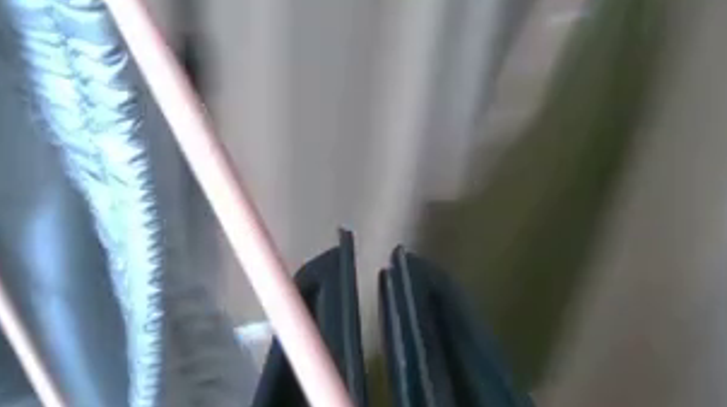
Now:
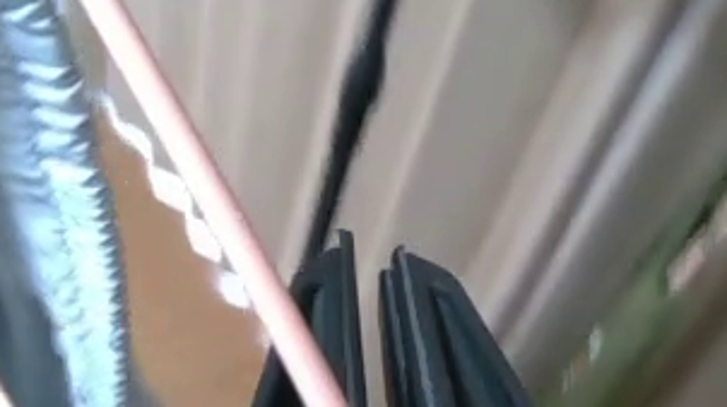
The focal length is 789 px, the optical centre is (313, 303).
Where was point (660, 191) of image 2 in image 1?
[514, 83]
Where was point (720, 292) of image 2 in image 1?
[598, 165]
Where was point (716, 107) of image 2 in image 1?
out of view
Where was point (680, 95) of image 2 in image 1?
out of view
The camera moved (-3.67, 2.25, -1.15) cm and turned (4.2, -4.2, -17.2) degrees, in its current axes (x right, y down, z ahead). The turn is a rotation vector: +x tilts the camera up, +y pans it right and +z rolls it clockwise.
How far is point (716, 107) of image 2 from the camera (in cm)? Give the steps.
Match in image 1: out of view, so can't triangulate
Depth ≈ 57.1 cm
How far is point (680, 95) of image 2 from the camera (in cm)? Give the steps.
Match in image 1: out of view, so can't triangulate
Depth ≈ 59.1 cm
